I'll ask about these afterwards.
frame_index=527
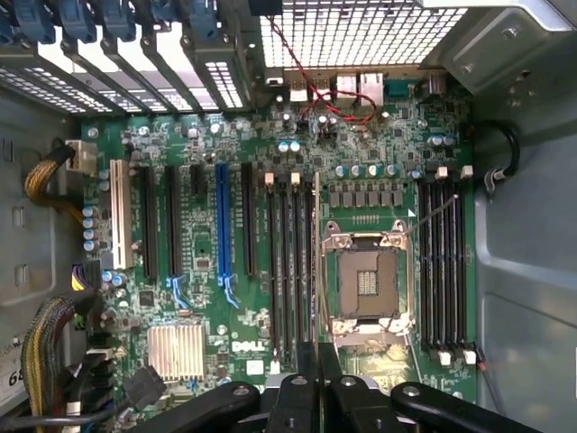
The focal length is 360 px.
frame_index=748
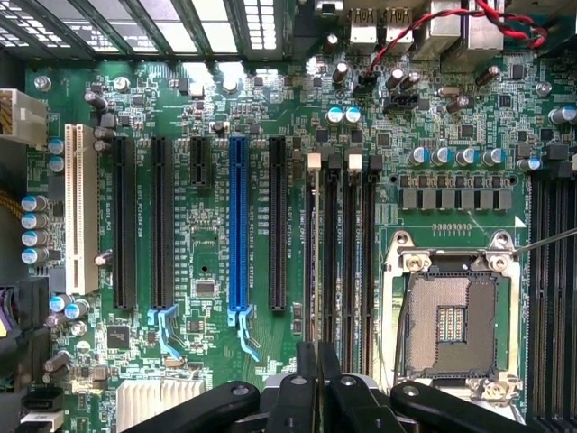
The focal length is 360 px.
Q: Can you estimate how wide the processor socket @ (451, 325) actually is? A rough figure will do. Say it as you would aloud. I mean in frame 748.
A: five centimetres
